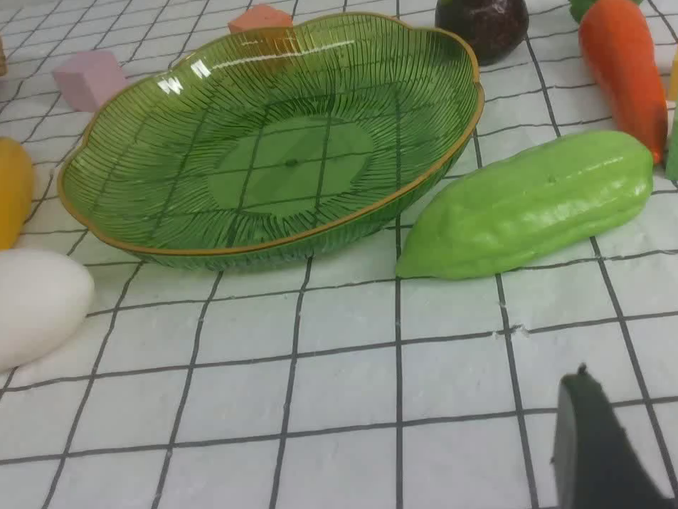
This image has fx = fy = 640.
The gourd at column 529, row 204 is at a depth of 274 millimeters.
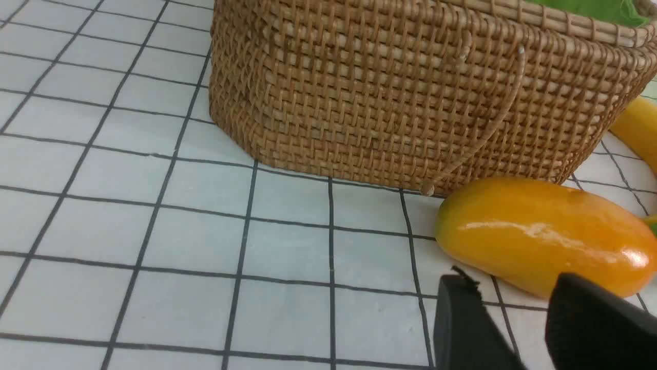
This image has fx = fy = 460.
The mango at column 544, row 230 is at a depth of 231 millimeters.
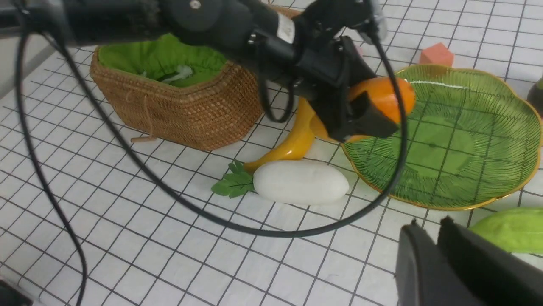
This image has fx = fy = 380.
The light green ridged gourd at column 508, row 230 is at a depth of 413 millimeters.
